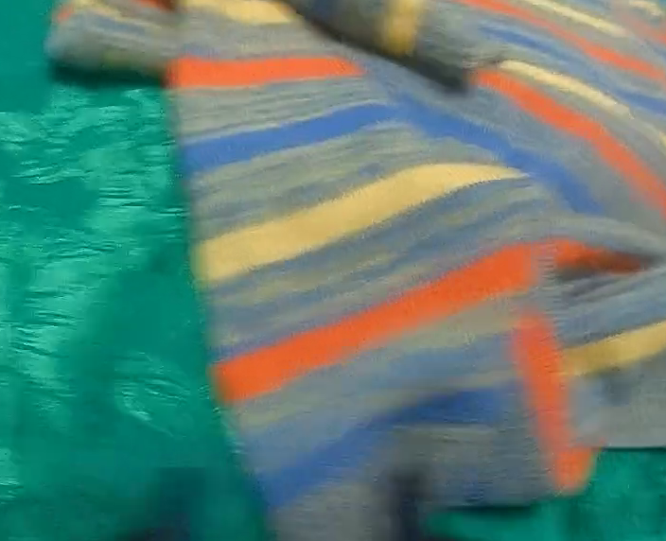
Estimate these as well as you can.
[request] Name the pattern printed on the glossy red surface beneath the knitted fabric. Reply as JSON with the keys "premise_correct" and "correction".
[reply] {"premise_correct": false, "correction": "The glossy surface beneath the knitted fabric is green, not red, and no printed pattern is visible on it."}
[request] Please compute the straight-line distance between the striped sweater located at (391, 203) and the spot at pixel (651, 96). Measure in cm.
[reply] ~19.7 cm
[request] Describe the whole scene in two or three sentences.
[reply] A knitted, striped piece of clothing or fabric in grey, orange, blue and pale yellow lies over a shiny green surface. The image is blurry, and dark, indistinct shapes show near the bottom edge.
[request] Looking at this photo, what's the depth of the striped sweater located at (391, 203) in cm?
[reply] ~12.6 cm
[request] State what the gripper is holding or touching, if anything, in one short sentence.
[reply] Dark, blurry shapes at the bottom edge may be the gripper's fingers, but it's unclear whether they're touching the fabric.
